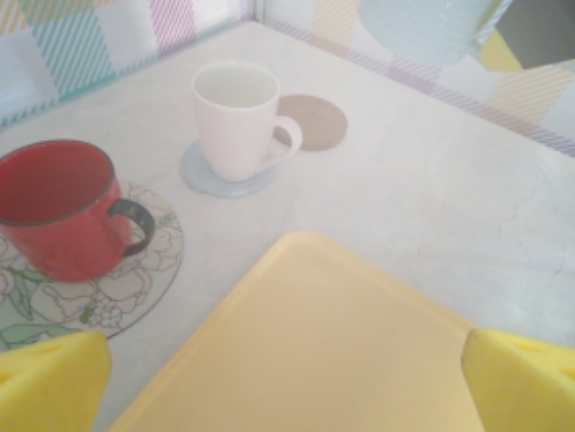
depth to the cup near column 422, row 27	246mm
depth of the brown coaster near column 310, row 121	468mm
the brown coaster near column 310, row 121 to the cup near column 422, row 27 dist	231mm
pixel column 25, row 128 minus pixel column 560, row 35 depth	206mm
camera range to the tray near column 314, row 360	276mm
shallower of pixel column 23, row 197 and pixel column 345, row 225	Pixel column 23, row 197
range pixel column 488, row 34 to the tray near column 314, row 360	268mm
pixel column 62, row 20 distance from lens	436mm
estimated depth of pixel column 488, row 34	242mm
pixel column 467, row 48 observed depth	261mm
